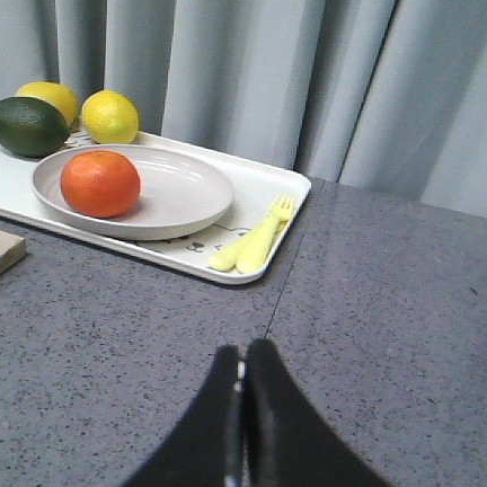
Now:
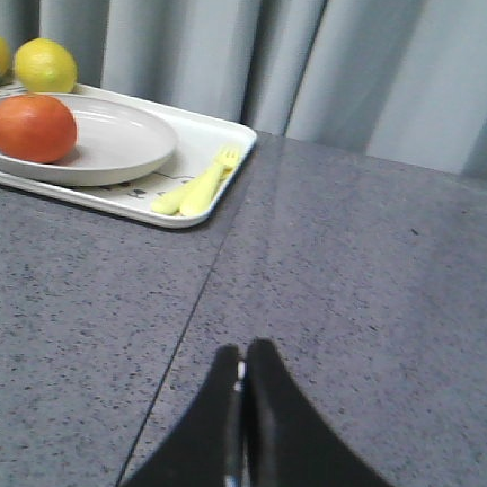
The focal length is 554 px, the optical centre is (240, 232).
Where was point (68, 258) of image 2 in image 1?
[131, 316]
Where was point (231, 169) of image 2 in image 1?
[286, 221]
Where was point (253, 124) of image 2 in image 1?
[307, 170]
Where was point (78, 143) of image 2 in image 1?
[141, 195]
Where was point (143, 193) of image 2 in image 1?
[201, 246]
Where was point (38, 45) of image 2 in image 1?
[103, 97]
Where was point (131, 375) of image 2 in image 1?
hidden
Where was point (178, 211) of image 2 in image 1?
[235, 267]
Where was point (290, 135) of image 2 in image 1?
[344, 182]
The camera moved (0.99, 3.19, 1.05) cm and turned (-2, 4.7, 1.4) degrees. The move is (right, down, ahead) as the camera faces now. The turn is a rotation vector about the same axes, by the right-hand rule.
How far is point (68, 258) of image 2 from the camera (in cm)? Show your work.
Match in image 1: (131, 316)
Lens distortion: small
With the camera's turn undone = (131, 316) rotated by (2, -4.7, -1.4) degrees = (85, 301)
Shift in y = 301 - 258 = 43 px
Pixels from centre = 301 - 232 = 69 px
Depth = (focal length * move down - pixels from centre * move ahead) / shift = (554 * 3.19 - 69 * 1.05) / 43 = (1767.26 - 72.45) / 43 = 1694.81 / 43 = 39.4 cm
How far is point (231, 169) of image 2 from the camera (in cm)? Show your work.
Match in image 1: (286, 221)
Lens distortion: small
With the camera's turn undone = (286, 221) rotated by (2, -4.7, -1.4) degrees = (240, 201)
Shift in y = 201 - 169 = 32 px
Pixels from centre = 201 - 232 = -31 px
Depth = (focal length * move down - pixels from centre * move ahead) / shift = (554 * 3.19 - (-31) * 1.05) / 32 = (1767.26 - (-32.55)) / 32 = 1799.81 / 32 = 56.2 cm
